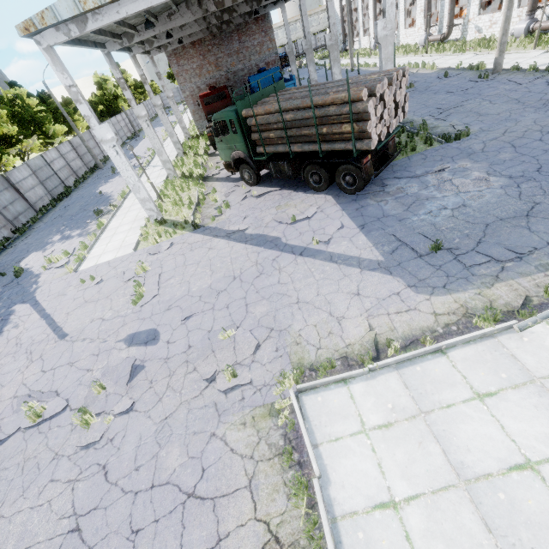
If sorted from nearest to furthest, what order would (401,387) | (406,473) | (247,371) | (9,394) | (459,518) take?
(459,518) → (406,473) → (401,387) → (247,371) → (9,394)

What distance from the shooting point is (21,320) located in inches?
437

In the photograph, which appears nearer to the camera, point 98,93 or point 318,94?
point 318,94

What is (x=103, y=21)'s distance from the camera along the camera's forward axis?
9.96 meters

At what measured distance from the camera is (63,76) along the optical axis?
35.1 feet

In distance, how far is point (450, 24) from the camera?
93.5 ft

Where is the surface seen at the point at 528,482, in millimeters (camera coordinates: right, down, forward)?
(3498, 2861, 3775)

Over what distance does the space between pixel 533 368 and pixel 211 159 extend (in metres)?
22.2

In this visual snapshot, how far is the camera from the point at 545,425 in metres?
4.16

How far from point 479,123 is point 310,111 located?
882 cm

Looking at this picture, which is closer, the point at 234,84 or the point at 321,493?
the point at 321,493

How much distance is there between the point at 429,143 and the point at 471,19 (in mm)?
27764

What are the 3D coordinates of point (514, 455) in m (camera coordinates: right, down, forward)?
(3.51, 2.65, 4.02)

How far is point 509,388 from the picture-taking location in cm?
466

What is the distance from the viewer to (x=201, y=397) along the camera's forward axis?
6.18 meters

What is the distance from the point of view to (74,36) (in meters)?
10.1

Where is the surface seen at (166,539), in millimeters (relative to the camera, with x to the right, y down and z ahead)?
(-1742, 4282, 4441)

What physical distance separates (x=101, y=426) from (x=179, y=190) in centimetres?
1471

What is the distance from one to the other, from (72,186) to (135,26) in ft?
67.6

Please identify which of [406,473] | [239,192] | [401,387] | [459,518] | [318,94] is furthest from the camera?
[239,192]

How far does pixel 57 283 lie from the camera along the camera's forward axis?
1273cm

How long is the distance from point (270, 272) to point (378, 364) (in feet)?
14.6

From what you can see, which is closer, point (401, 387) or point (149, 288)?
point (401, 387)
